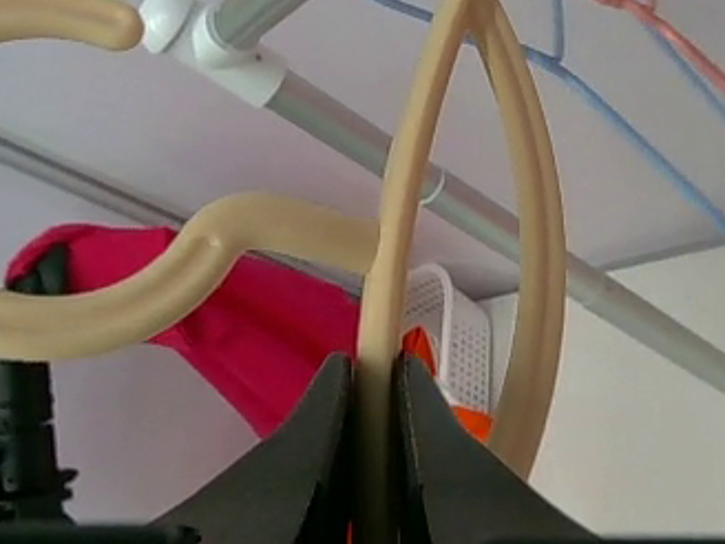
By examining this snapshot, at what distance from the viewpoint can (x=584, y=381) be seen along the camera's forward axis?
84.1 cm

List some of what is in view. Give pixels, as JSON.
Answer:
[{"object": "curved beige hanger", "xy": [5, 16]}]

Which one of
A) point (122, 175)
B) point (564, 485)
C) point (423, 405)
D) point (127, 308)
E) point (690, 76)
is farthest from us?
point (122, 175)

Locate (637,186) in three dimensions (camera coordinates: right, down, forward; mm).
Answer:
(236, -73, 733)

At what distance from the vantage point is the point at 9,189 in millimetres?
972

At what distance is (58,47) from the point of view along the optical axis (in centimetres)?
76.5

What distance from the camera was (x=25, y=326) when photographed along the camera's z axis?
0.133 metres

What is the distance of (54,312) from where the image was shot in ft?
0.441

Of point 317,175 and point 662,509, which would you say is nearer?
point 662,509

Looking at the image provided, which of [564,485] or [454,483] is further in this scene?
[564,485]

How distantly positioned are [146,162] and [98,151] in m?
0.054

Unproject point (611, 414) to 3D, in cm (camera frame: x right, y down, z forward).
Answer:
(22.9, 13.1, 79.1)

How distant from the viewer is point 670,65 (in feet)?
1.901

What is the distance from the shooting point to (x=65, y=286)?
2.392 ft

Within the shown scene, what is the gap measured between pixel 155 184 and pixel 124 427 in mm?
279

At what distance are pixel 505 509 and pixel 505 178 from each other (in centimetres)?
71.5

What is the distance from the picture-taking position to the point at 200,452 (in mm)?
1035

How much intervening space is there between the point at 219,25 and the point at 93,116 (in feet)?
1.903
